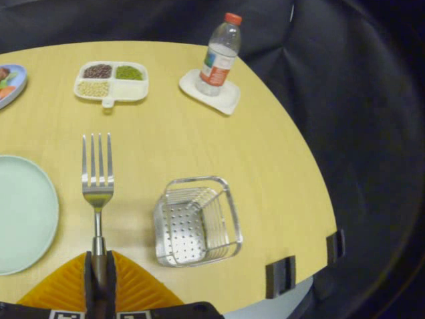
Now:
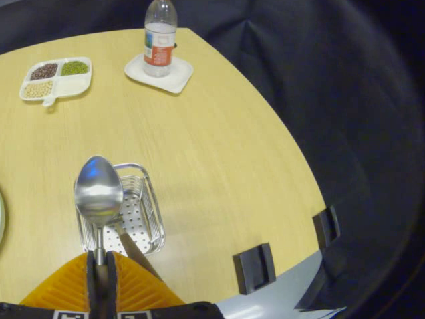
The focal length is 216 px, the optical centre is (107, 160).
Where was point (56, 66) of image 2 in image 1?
[110, 68]
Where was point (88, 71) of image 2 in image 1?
[144, 79]
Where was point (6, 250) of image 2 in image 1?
[54, 253]
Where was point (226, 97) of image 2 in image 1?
[266, 123]
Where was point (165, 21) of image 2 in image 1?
[229, 44]
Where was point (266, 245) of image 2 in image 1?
[292, 257]
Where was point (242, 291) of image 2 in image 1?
[268, 295]
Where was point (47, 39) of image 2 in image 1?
[97, 38]
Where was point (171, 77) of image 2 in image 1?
[222, 98]
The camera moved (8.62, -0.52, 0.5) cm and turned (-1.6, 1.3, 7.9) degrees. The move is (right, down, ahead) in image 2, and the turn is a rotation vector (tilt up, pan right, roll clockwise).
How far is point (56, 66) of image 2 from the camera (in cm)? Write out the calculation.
Same point in image 1: (110, 68)
Lens distortion: too large to triangulate
Depth by eye ≈ 46.5 cm
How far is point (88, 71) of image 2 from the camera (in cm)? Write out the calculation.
Same point in image 1: (144, 79)
Lens distortion: too large to triangulate
Depth by eye ≈ 43.5 cm
